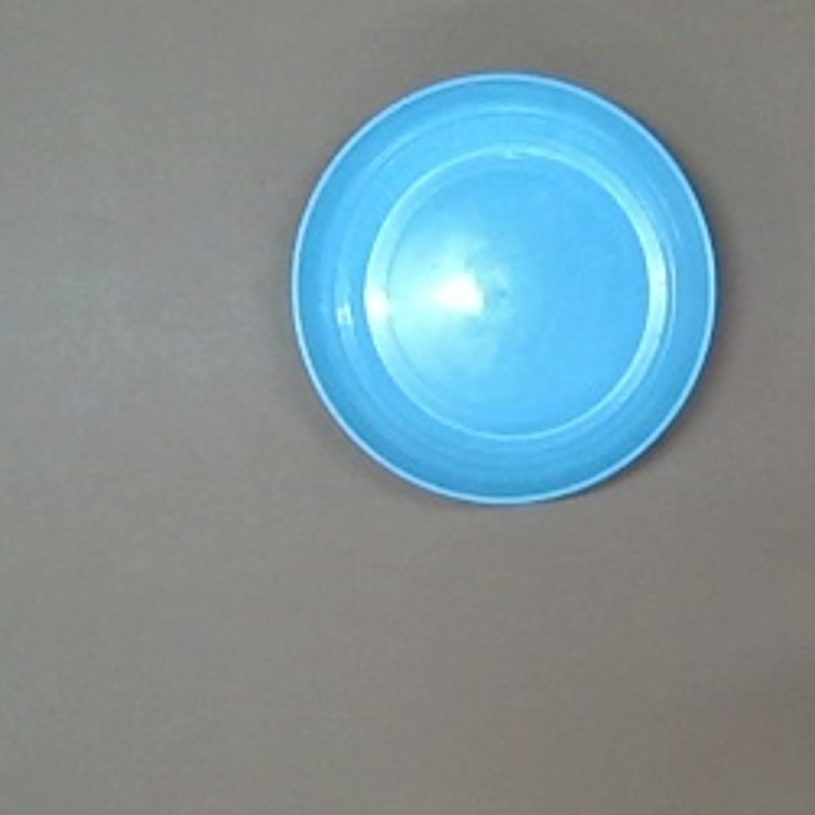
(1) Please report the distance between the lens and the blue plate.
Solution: 60.7 cm from the camera.
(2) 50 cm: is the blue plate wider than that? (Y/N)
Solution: N
